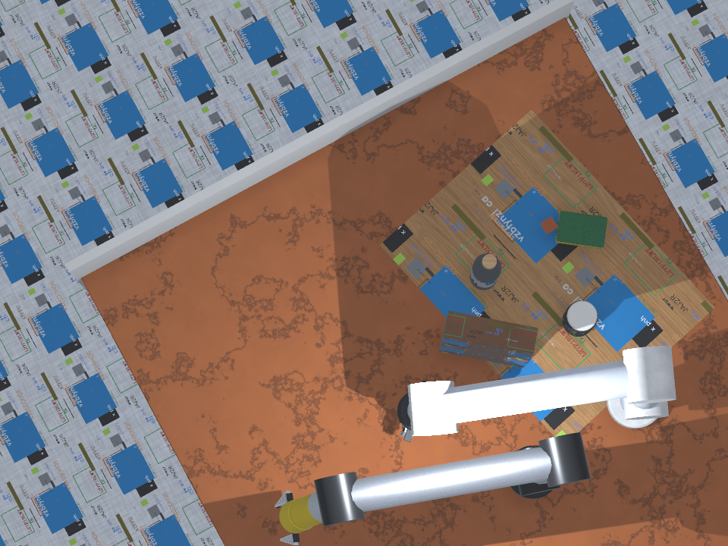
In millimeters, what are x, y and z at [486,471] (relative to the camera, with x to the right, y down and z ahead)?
(240, 389, 4483)

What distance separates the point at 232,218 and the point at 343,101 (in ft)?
3.066

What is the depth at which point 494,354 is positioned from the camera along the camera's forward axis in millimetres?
4746

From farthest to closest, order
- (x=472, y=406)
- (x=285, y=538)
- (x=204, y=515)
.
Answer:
(x=204, y=515), (x=285, y=538), (x=472, y=406)

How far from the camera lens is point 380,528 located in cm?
484.5

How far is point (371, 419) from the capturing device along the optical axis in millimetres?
4876

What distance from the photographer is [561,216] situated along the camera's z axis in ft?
16.093

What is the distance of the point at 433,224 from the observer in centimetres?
493.2

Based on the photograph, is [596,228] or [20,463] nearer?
[596,228]

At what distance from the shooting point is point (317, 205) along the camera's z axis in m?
4.939

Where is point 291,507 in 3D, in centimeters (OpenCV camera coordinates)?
(-14.7, 47.7, 463.7)

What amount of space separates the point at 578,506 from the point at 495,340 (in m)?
0.478

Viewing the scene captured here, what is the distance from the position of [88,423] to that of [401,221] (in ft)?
3.836

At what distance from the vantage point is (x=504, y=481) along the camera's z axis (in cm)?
448.5

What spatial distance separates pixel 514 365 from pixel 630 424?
0.275m

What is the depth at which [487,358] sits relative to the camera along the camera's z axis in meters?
4.843

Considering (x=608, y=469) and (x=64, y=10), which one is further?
(x=64, y=10)
